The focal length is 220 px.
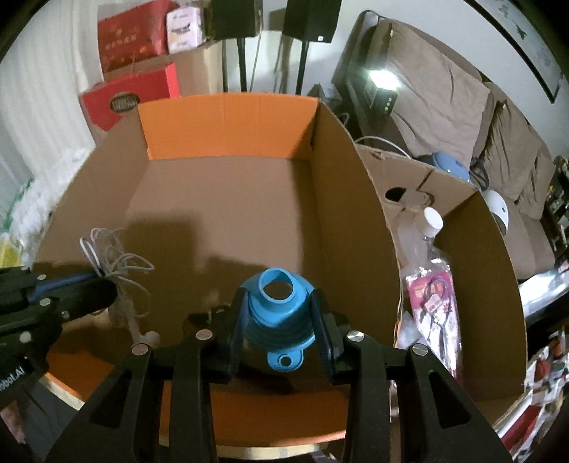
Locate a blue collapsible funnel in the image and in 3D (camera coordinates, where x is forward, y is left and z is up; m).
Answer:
[279, 310], at (0.105, -0.001, -0.036)

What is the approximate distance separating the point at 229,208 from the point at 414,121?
723 millimetres

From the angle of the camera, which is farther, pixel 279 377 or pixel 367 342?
pixel 279 377

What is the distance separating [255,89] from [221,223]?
95.8cm

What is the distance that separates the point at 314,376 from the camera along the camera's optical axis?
152 mm

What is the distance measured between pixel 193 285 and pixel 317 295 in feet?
0.42

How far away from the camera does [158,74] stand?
400mm

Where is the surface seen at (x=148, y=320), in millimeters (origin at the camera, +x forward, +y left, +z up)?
(165, 120, -77)

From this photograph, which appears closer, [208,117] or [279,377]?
[279,377]

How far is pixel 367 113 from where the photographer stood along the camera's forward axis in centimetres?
46.0

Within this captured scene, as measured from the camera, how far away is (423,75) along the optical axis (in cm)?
48.9

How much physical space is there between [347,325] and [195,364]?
6.6cm

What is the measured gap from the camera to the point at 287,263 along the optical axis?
8.22 inches

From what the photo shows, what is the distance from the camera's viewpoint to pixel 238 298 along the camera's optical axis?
0.349 ft

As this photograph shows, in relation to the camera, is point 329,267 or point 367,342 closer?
point 367,342

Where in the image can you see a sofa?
(444, 93)

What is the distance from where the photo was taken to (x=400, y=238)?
22.6 cm

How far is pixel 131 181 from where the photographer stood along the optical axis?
8.99 inches

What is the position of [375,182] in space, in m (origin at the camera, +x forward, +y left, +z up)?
(0.274, -0.133, 0.074)

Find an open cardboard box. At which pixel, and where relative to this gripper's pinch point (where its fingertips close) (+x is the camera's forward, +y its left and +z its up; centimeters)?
(227, 124), offset (11.3, 6.4, 17.5)
